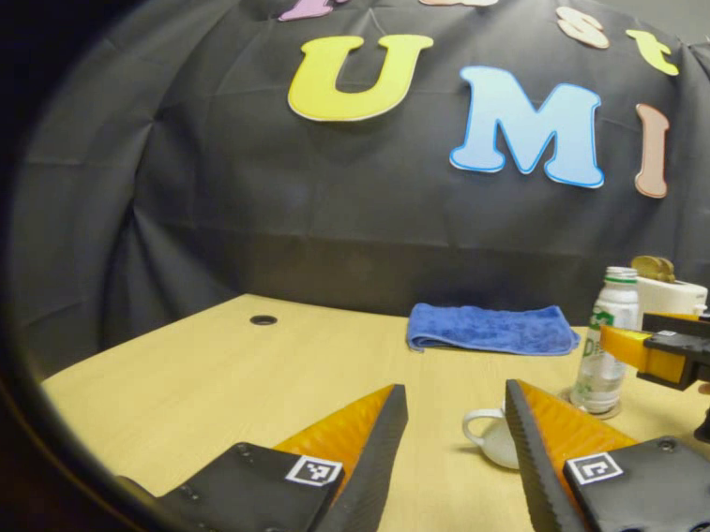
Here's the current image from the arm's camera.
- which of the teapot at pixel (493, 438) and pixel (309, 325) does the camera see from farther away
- pixel (309, 325)
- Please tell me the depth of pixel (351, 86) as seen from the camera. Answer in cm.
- ~61 cm
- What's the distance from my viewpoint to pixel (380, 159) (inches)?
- ~25 in
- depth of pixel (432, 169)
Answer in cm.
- ~61 cm
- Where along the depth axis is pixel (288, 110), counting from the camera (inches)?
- ~25 in
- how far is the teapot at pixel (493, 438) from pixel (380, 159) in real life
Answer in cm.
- ~62 cm
